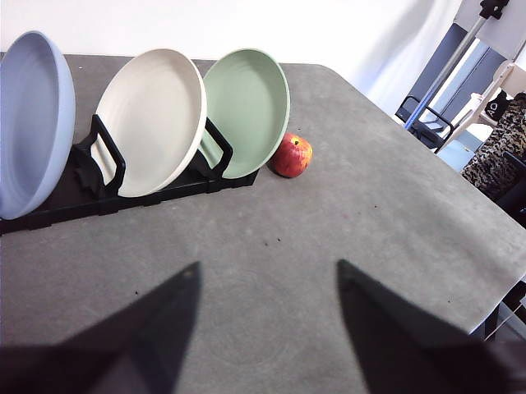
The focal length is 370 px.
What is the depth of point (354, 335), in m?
0.114
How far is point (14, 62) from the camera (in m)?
0.430
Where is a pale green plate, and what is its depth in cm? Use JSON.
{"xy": [245, 85], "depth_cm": 59.3}
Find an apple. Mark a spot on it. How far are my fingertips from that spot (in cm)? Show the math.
Where the fingertips would meet: at (268, 272), depth ~ 13.3 cm
Apple: at (291, 159), depth ~ 64.7 cm
Forward = object depth - fingertip depth = 64.7 - 13.3 = 51.4 cm
Right of the fingertips ~ 3.9 cm
Down from the fingertips ~ -9.3 cm
Straight-line distance = sqrt(forward**2 + right**2 + down**2) = sqrt(51.4**2 + 3.9**2 + (-9.3)**2) = 52.4 cm
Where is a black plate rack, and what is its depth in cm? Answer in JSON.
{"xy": [80, 194], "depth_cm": 47.9}
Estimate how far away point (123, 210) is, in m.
0.495
